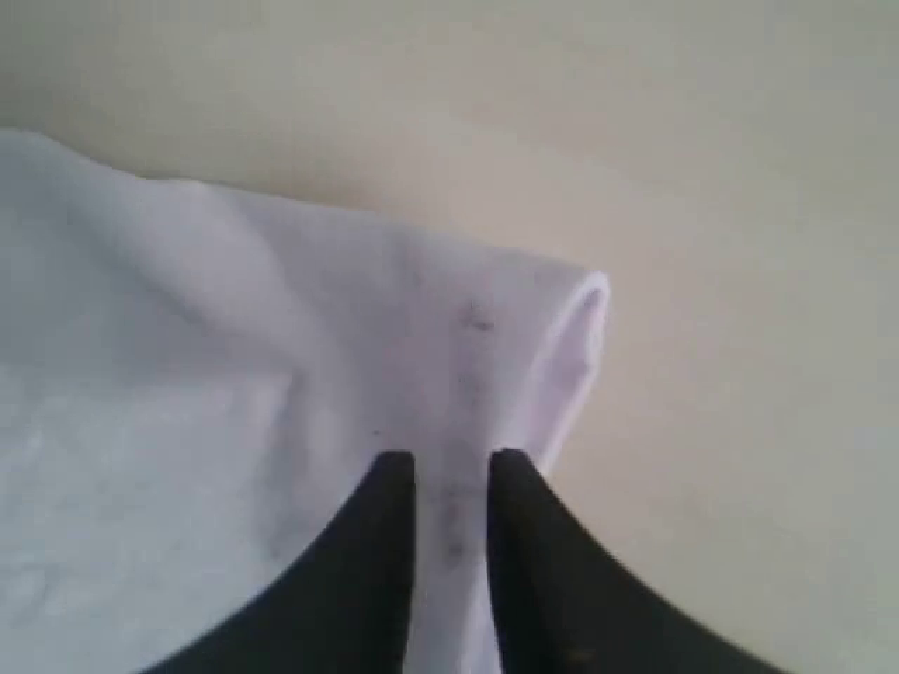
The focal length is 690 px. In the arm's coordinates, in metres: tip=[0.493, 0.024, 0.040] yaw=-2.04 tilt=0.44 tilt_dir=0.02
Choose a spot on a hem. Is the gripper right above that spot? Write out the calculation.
Hem: pixel (587, 298)
Going straight down, the gripper lands at: (499, 447)
Offset right in the picture ≈ 0.023 m
Offset up in the picture ≈ 0.039 m
Picture right, in the arm's axes = (cos(yaw), sin(yaw)) = (cos(-2.04), sin(-2.04)) = (-0.452, -0.892)
Picture up, in the arm's axes = (-sin(yaw), cos(yaw)) = (0.892, -0.452)
Move = offset right · picture right + offset up · picture up = 0.023 · (-0.452, -0.892) + 0.039 · (0.892, -0.452) = (0.024, -0.038) m
Target = tip + move = (0.493, 0.024) + (0.024, -0.038) = (0.517, -0.014) m
Length of the move = √(0.024² + (-0.038)²) = 0.045 m
Lined up (within 0.02 m)? 0.045 ≥ 0.02, so no
